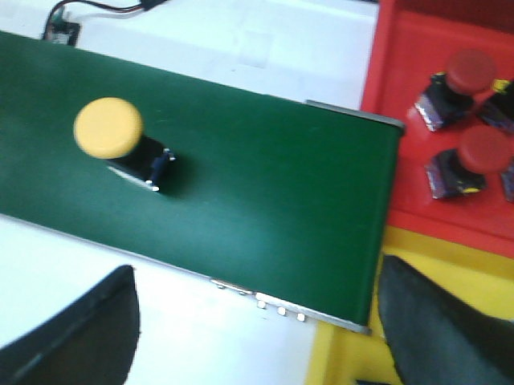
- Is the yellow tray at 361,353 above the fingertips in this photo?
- No.
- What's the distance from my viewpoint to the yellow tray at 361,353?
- From the lens, the yellow tray at 361,353 is about 12.8in away.
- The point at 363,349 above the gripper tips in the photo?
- No.
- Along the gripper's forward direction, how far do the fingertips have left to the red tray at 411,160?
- Only counting the approach direction, the red tray at 411,160 is forward of the fingertip plane by 10.1in.
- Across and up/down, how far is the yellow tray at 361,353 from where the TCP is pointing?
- For a straight-on approach to the yellow tray at 361,353, shift the end effector 3.3in to the right and 6.8in down.
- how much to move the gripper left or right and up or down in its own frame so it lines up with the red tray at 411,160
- To line the gripper up with the red tray at 411,160 in its own frame, it should move 5.6in to the right and 1.6in down.
